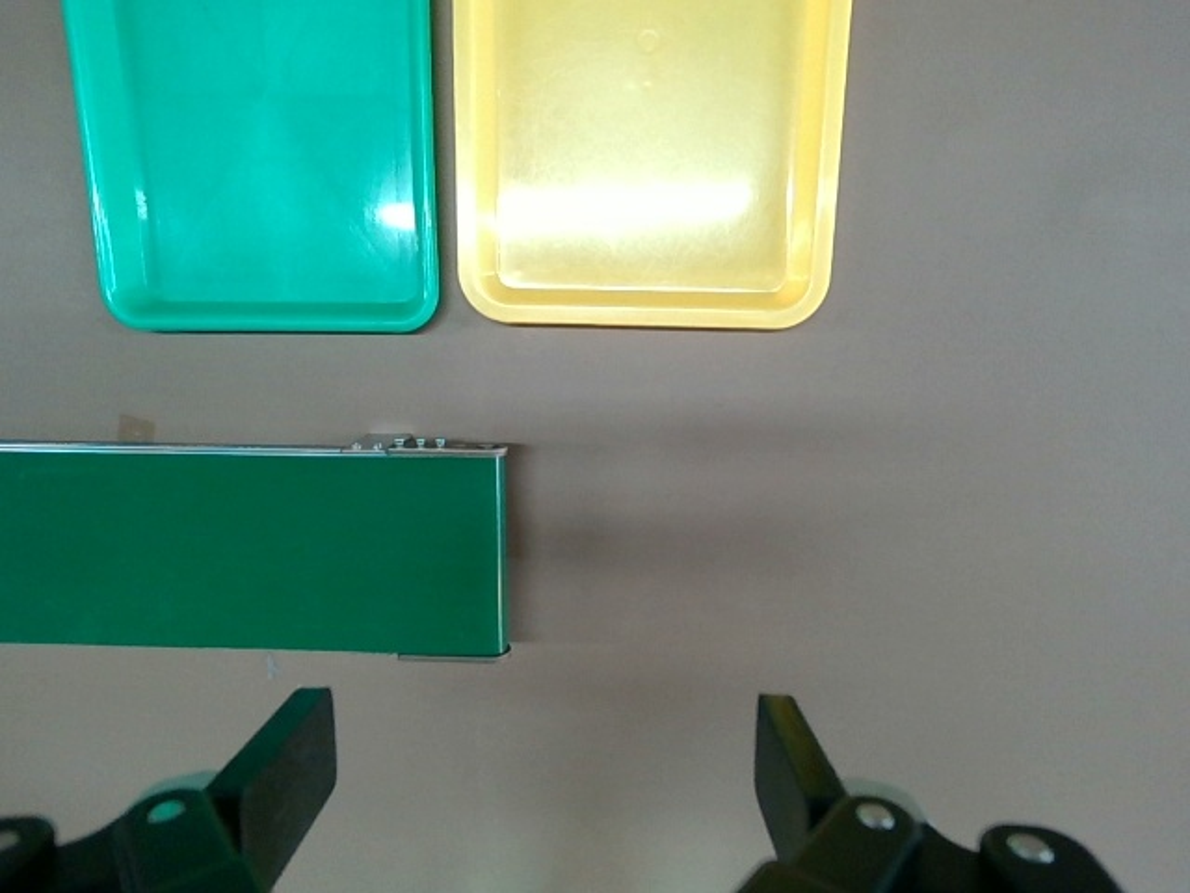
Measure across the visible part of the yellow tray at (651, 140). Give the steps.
True size ≈ 26.7 cm
Edge pixels: (458, 164), (837, 164)
Size in the image = 837 - 458 = 379 px
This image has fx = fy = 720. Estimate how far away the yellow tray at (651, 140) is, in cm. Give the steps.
Distance from the camera = focal length · true size / size in the image = 720 · 26.7 / 379 = 50.7 cm
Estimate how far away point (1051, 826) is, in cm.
61.8
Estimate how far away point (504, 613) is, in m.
0.536
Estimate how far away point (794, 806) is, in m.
0.120
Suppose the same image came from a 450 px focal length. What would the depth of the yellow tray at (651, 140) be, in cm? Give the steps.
Distance from the camera = focal length · true size / size in the image = 450 · 26.7 / 379 = 31.7 cm
